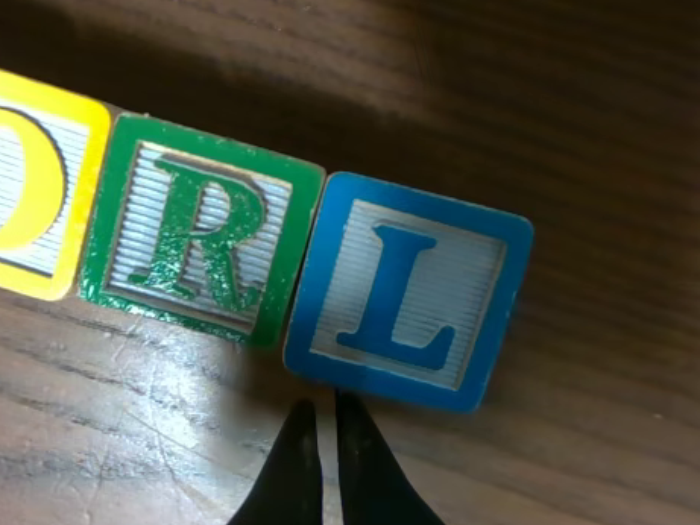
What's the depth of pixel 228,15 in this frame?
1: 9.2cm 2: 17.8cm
1
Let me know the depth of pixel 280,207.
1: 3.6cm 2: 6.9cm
2
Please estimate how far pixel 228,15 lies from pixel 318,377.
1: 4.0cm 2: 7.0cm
2
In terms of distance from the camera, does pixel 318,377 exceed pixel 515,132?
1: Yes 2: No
2
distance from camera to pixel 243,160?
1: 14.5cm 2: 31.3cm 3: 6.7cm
3
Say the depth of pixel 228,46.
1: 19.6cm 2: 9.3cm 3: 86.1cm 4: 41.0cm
2
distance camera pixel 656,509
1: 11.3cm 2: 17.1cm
1
